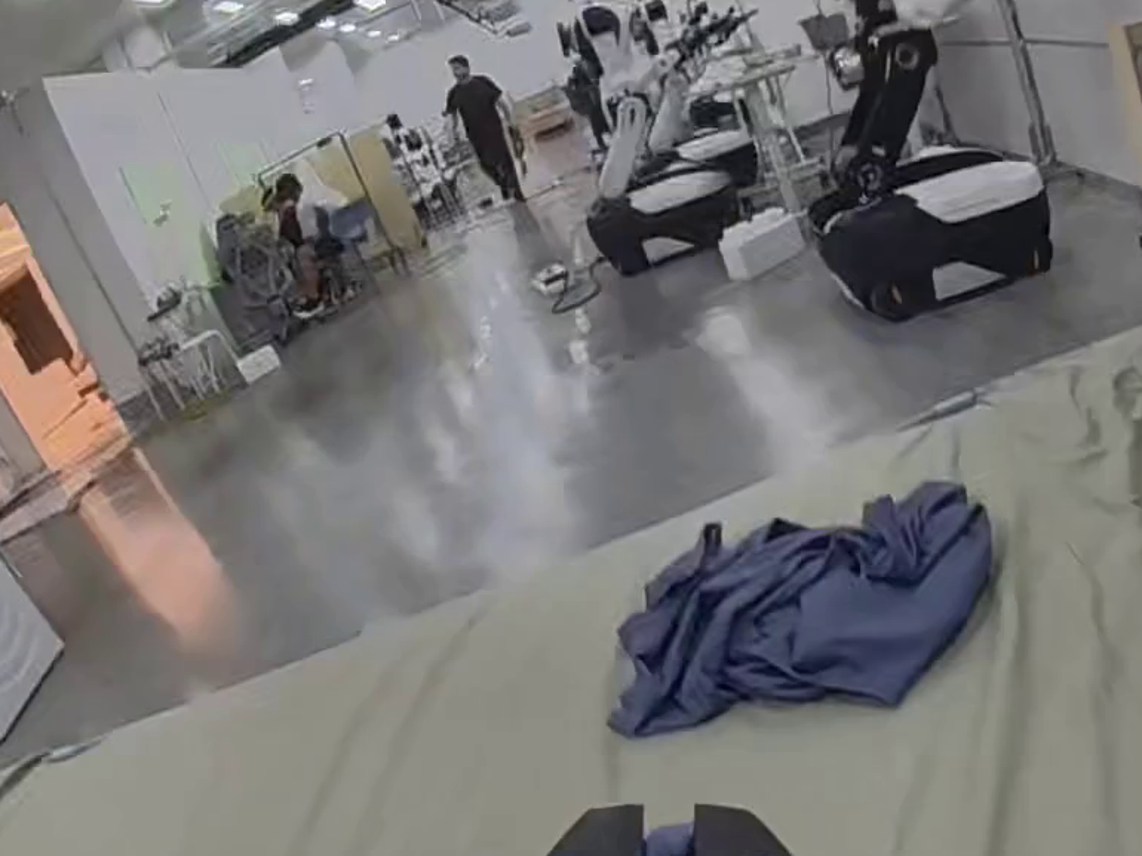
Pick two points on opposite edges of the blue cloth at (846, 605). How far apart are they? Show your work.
True size: about 33.2 cm
Endpoints: (623, 650), (988, 578)
Apparent size = sqrt((988 - 623)^2 + (650 - 578)^2) = 372 px
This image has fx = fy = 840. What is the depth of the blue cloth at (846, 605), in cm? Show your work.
Distance from the camera = focal length * true size / apparent size = 840 * 33.2 / 372 = 75.0 cm
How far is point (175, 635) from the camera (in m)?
2.466
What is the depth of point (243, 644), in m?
2.240
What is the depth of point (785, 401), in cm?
223.7
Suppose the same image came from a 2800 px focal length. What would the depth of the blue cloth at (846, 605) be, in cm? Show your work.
Distance from the camera = focal length * true size / apparent size = 2800 * 33.2 / 372 = 249.9 cm
